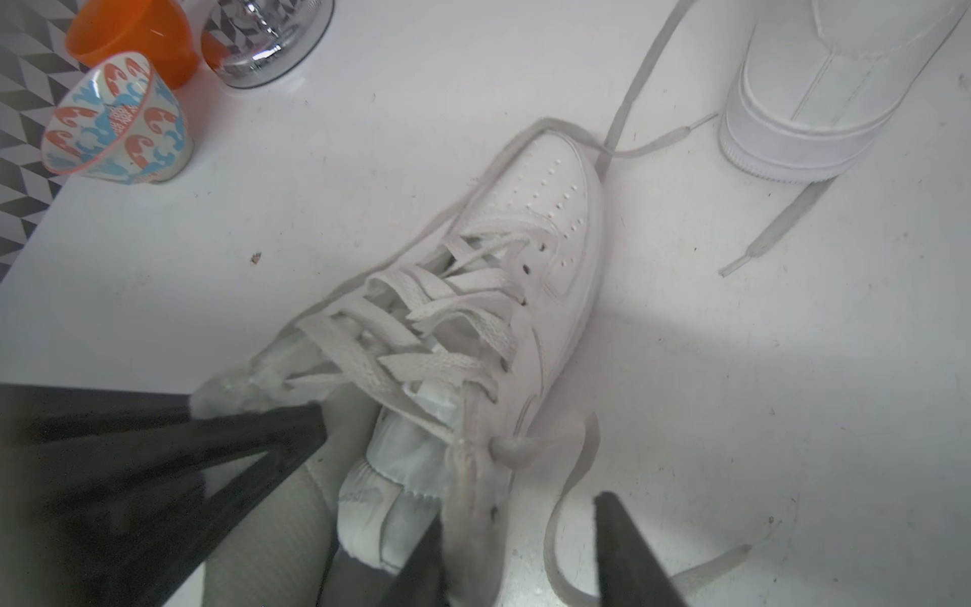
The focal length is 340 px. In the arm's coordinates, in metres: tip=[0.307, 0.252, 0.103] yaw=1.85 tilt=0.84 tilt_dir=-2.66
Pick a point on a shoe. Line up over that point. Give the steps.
Shoe: pixel (834, 61)
Spot straight below the gripper: (553, 484)
Gap right in the image ≈ 0.123 m
Gap up in the image ≈ 0.150 m
Image right, in the arm's axes = (cos(yaw), sin(yaw)) = (cos(1.85), sin(1.85)) = (-0.276, 0.961)
Image up, in the arm's axes = (-sin(yaw), cos(yaw)) = (-0.961, -0.276)
Move = gap right · image right + gap up · image up = 0.123 · (-0.276, 0.961) + 0.150 · (-0.961, -0.276) = (-0.178, 0.077) m
Goal = tip + move = (0.307, 0.252) + (-0.178, 0.077) = (0.129, 0.329) m
Distance to move = √((-0.178)² + 0.077²) = 0.194 m
Lined up before moving (within 0.02 m)? 0.194 ≥ 0.02, so no
